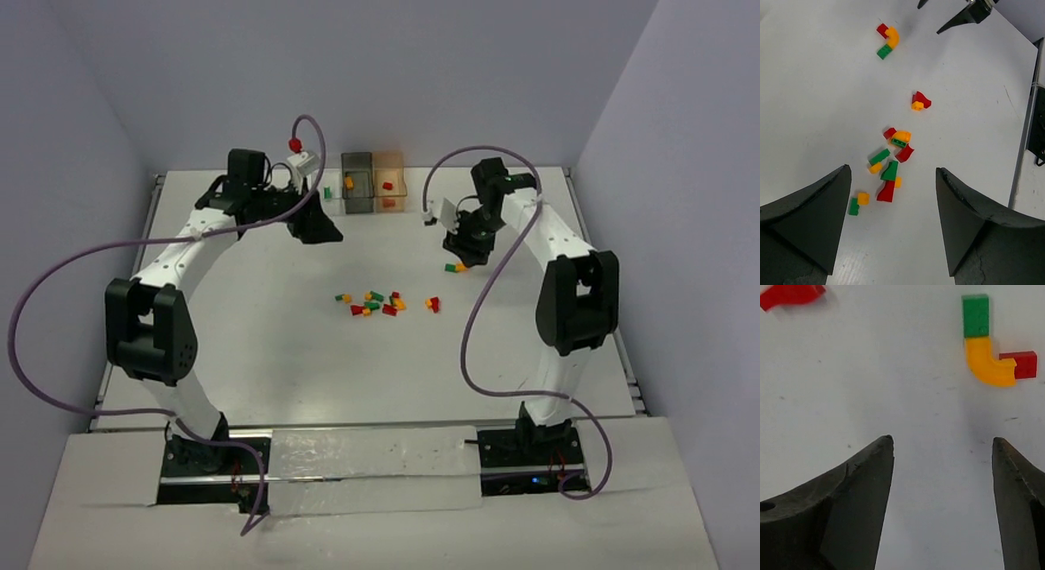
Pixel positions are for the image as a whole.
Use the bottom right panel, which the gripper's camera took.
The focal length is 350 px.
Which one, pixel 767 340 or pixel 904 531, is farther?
pixel 904 531

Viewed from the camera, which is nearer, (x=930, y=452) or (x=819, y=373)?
(x=819, y=373)

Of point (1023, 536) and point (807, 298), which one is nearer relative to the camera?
point (1023, 536)

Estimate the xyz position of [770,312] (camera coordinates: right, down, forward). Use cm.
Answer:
(-8.0, -7.1, 22.0)

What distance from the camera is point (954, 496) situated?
0.961 feet

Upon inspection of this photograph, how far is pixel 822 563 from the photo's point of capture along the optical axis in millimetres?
76

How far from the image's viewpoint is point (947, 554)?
33.2cm

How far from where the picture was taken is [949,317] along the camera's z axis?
213 mm

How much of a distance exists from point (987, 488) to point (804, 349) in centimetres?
17.7

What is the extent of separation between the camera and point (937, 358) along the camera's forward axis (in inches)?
8.98

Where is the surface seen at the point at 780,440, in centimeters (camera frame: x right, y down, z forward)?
(-8.8, 0.9, 27.2)

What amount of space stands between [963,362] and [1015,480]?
14.7 centimetres

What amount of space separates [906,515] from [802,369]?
0.15m

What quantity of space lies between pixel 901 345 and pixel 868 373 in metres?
0.03

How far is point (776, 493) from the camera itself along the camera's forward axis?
0.30m

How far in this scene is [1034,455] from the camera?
0.874 feet

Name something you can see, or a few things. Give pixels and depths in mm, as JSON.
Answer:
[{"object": "green-orange-red trio", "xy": [982, 366], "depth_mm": 212}]

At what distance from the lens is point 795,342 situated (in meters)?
0.23
